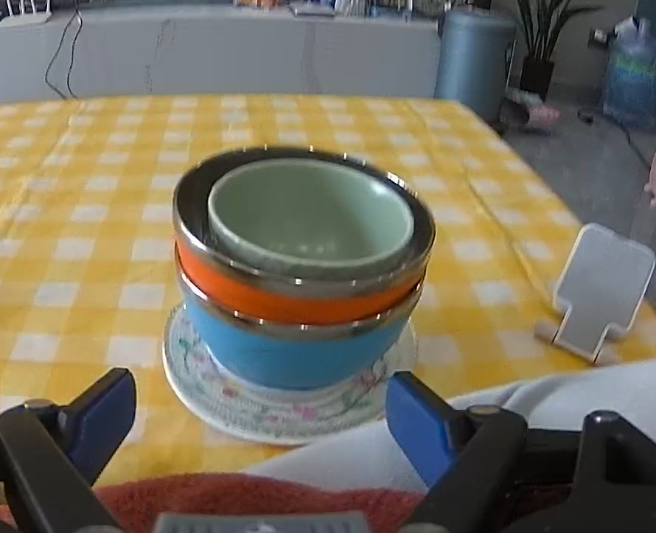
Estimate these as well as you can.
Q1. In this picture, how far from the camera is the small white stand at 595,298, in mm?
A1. Roughly 362mm

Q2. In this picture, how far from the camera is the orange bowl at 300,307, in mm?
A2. Roughly 236mm

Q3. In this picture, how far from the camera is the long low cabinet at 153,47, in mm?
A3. Roughly 1694mm

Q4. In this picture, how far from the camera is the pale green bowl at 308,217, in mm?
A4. Roughly 292mm

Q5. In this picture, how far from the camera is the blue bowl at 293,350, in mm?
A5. Roughly 252mm

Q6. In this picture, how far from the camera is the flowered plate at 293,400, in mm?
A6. Roughly 289mm

